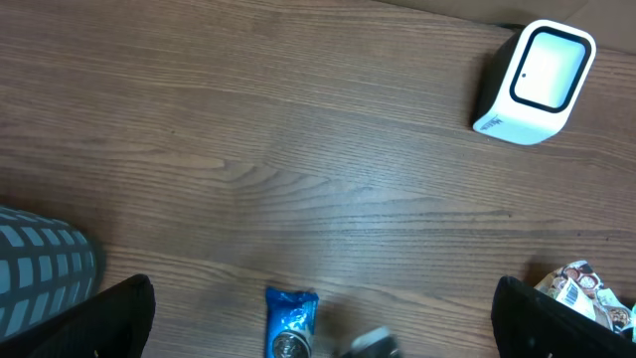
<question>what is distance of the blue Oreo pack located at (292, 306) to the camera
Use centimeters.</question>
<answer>~36.4 cm</answer>
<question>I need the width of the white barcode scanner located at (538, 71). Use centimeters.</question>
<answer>~10.4 cm</answer>
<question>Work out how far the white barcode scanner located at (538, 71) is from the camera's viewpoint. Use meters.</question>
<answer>~0.362 m</answer>
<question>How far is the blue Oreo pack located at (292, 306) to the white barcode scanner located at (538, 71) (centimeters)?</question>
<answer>~38.5 cm</answer>
